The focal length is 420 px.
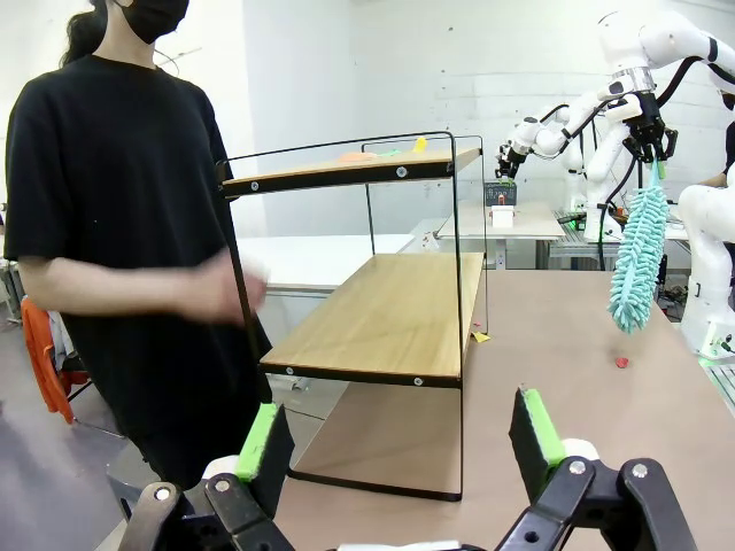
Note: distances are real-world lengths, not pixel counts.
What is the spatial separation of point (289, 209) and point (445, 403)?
184.4 centimetres

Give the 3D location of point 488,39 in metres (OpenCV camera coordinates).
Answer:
(1.015, -2.065, 3.014)

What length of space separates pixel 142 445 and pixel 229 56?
1882mm

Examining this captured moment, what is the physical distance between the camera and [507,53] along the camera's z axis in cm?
301.5

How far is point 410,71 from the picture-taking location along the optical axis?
10.782ft

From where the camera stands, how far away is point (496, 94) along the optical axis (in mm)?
3168

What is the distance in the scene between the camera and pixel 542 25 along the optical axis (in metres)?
2.83

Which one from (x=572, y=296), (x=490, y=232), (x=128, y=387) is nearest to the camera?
(x=128, y=387)

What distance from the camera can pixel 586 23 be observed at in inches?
106.45

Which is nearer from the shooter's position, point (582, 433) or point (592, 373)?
point (582, 433)

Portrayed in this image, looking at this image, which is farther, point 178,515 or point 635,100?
point 635,100

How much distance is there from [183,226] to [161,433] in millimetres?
335

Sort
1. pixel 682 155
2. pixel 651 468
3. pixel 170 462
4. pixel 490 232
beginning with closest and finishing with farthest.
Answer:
pixel 651 468
pixel 170 462
pixel 490 232
pixel 682 155

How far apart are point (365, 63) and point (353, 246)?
256.8 centimetres

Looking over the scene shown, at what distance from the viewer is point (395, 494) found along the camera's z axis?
41.4 centimetres

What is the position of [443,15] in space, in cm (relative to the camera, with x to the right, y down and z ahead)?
(64.3, -230.2, 302.9)

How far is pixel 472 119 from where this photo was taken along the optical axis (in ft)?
10.83

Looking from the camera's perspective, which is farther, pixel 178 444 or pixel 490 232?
pixel 490 232

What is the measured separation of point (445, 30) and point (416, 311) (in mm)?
3452

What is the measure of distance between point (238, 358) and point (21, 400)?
274.9 centimetres

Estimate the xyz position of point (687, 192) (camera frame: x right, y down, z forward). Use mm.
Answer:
(775, -220, 784)

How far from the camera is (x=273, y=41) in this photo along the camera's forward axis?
1987mm

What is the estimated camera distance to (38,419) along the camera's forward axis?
6.287 feet
